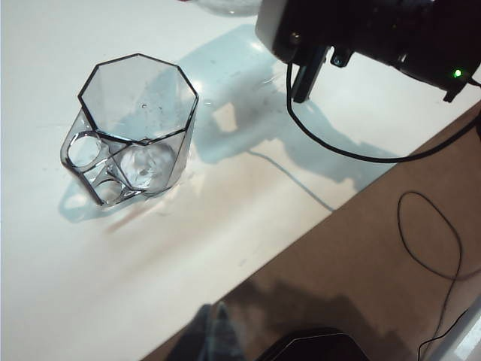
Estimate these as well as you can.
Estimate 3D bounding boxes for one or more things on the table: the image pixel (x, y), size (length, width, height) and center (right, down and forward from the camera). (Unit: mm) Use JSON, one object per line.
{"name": "clear plastic cup", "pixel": [96, 183], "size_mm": [100, 82, 101], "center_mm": [-92, -37, 287]}

